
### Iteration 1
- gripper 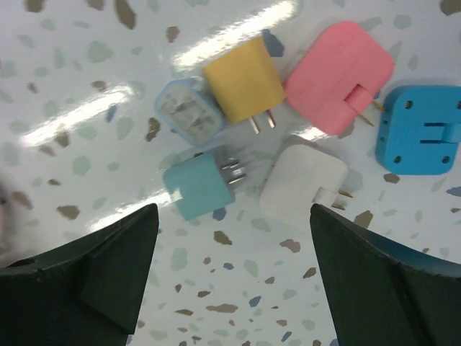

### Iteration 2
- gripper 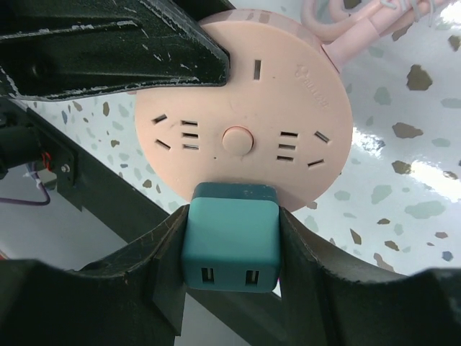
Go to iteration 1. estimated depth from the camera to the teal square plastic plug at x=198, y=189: 20.8 centimetres
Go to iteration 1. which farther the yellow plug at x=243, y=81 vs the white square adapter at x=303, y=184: the white square adapter
